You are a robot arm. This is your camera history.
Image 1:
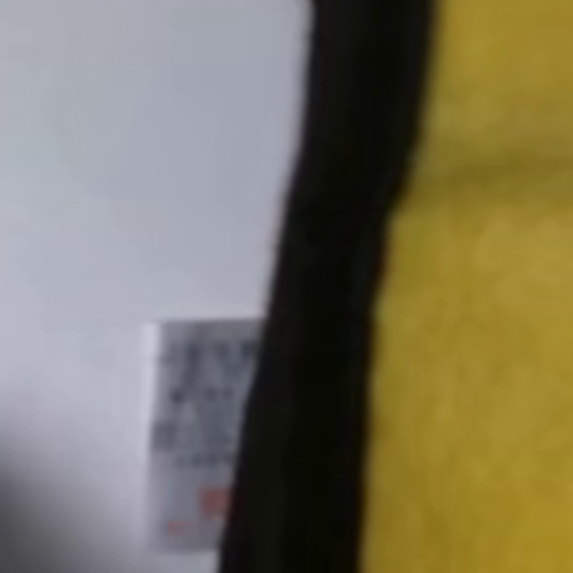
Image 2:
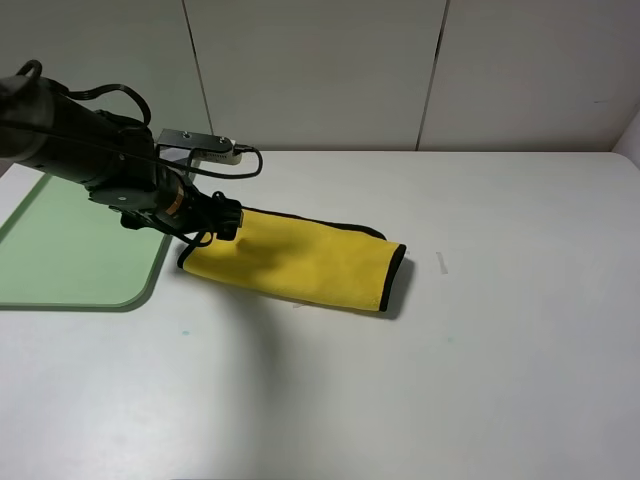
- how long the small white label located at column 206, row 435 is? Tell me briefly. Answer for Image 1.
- That's around 0.026 m.
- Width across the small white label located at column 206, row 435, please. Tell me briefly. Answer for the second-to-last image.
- About 0.010 m, judging by the image.
